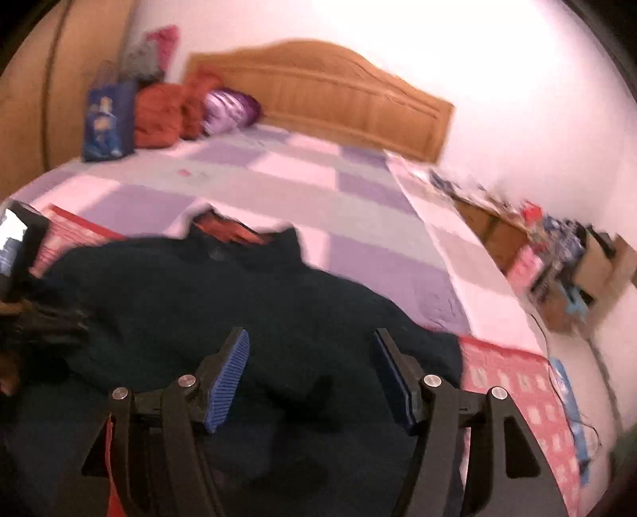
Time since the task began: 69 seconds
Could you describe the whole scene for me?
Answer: This is a bedroom with a large bed, a wooden headboard and a pale wall behind it. A dark garment lies at the near end of the bed, while a blue bag and some bundled fabrics sit near the head. Assorted belongings are piled to the right of the bed, and a gripper's two jaws reach in from the bottom of the view.
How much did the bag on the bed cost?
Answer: I can't tell its price from a photo.
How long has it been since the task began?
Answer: It has been 69 seconds since the task began.
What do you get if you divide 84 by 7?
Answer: You get 12.
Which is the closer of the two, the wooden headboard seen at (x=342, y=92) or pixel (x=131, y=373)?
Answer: pixel (x=131, y=373)
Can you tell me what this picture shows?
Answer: A gripper is positioned over a dark garment spread out on a bed with a checked cover in a bedroom.
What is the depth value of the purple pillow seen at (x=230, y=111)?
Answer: 1.107 metres
